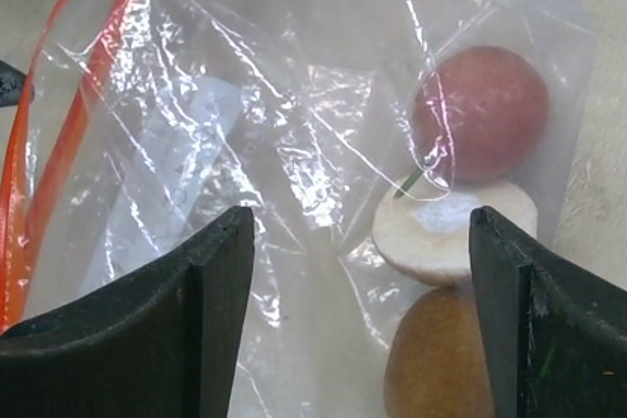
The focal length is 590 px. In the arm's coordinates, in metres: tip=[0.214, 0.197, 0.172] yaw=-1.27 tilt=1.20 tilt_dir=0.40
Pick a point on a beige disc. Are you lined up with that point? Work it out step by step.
Beige disc: pixel (451, 233)
Spot straight below the gripper: (431, 268)
Gap right in the image: about 0.009 m
Gap up in the image: about 0.015 m
Image right, in the arm's axes = (cos(yaw), sin(yaw)) = (cos(-1.27), sin(-1.27)) = (0.296, -0.955)
Image up, in the arm's axes = (-sin(yaw), cos(yaw)) = (0.955, 0.296)
Move = gap right * image right + gap up * image up = 0.009 * (0.296, -0.955) + 0.015 * (0.955, 0.296) = (0.017, -0.004) m
Target = tip + move = (0.214, 0.197) + (0.017, -0.004) = (0.231, 0.193) m
Distance to move = sqrt(0.017^2 + (-0.004)^2) = 0.017 m
Lined up (within 0.02 m)? 0.017 < 0.02, so yes
